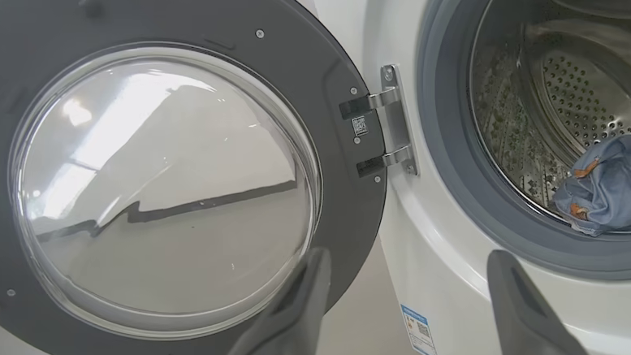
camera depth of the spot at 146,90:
0.389 m.
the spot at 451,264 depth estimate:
0.486 m.
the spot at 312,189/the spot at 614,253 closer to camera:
The spot at 614,253.
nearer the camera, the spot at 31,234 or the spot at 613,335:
The spot at 613,335.
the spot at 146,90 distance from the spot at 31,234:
0.171 m.
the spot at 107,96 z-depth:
0.386 m.
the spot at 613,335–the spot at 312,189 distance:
0.350 m.
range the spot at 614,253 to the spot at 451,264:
0.202 m.
